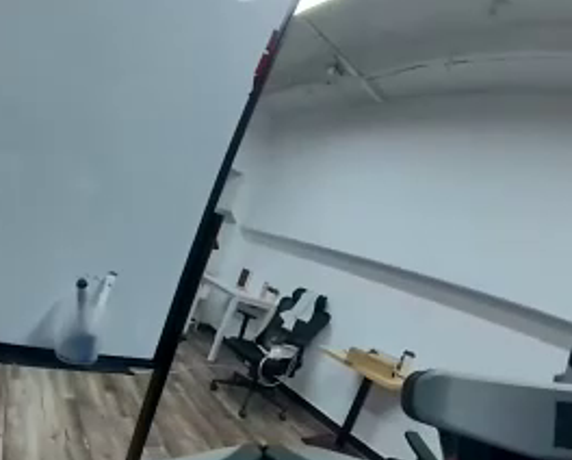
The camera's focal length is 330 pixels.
which is deeper pixel column 334, row 415 or the point located at column 105, row 296
Pixel column 334, row 415.
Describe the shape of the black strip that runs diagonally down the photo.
Long, thin and straight
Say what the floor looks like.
Brownish-grey wood planks
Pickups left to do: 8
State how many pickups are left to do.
8 pickups
What's the distance to pixel column 343, row 113 from the camera position? Answer in meters.
~3.59 m.
For the log: distance between the point located at column 105, row 296 and pixel column 343, row 113? Answer in meters.
~3.54 m.
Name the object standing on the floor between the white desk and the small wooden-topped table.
It is a black office chair with something pale draped over it.
